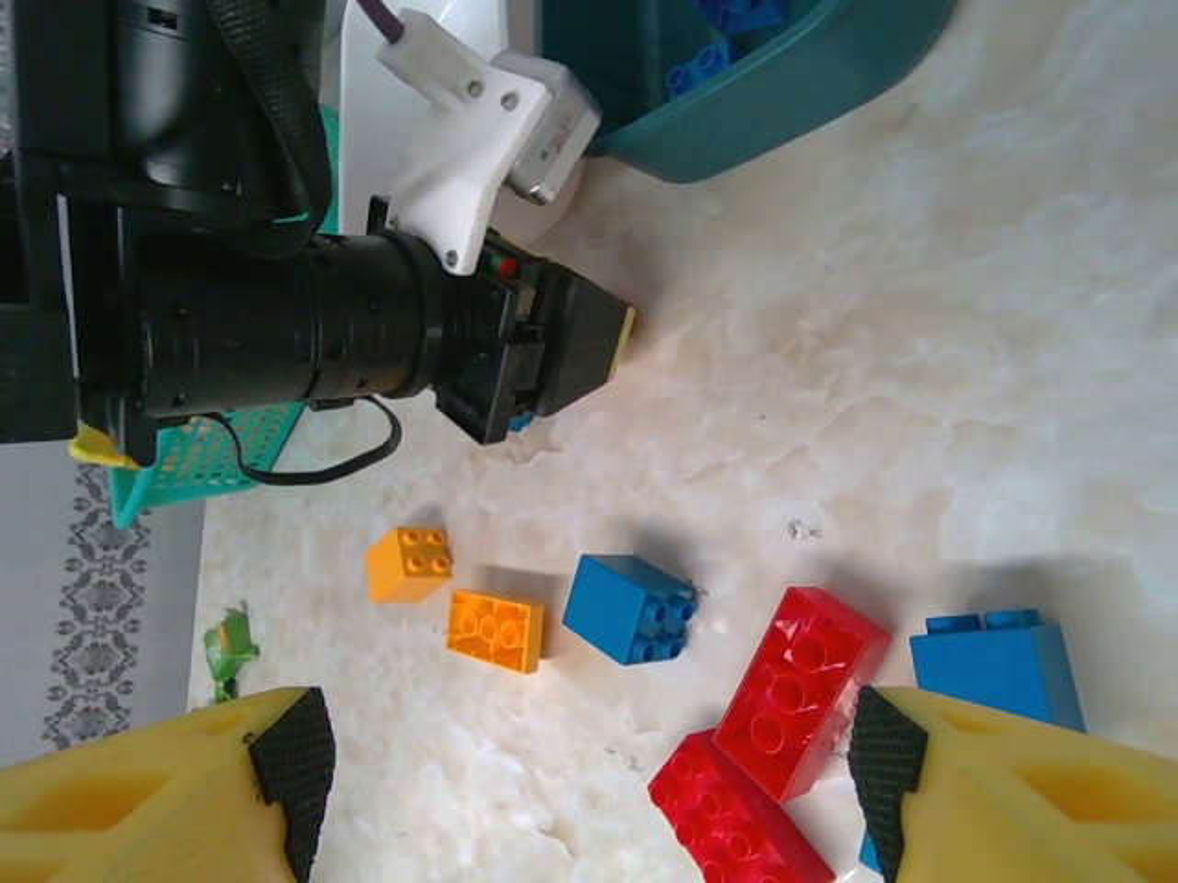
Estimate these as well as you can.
Q: Suppose a leash fixed at the camera lets a toy go as far as the orange brick at (x=407, y=561) at most. Could the toy get to the red lego at (x=792, y=709)?
A: yes
Q: As a shutter curtain closes across the frame starting from the right, which is hidden last, the blue lego at (x=628, y=607) or the orange brick at (x=407, y=561)?
A: the orange brick
Q: Sweeping your eyes across the image from right to left, which do you reach first, the orange brick at (x=407, y=561) or the blue lego at (x=628, y=607)?
A: the blue lego
Q: In a depth map where nearer surfaces are rendered brighter, which of the orange brick at (x=407, y=561) or the red lego at (x=792, y=709) would appear darker?
A: the orange brick
Q: A card covers exactly one half of the image, right or left. Which half must it be if the red lego at (x=792, y=709) is showing?
A: left
